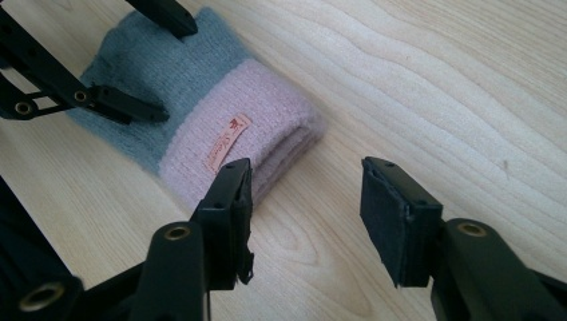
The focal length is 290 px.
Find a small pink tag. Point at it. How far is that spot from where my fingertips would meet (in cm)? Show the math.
Where the fingertips would meet: at (306, 177), depth ≈ 11.2 cm
Small pink tag: at (238, 123), depth ≈ 14.9 cm
Ahead = object depth - fingertip depth = 14.9 - 11.2 = 3.7 cm
Right of the fingertips ≈ -3.2 cm
Down from the fingertips ≈ -2.5 cm
Straight-line distance = √(ahead² + right² + down²) = √(3.7² + (-3.2)² + (-2.5)²) = 5.5 cm
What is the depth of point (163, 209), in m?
0.181
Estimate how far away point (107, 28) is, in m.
0.215
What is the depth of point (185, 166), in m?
0.154
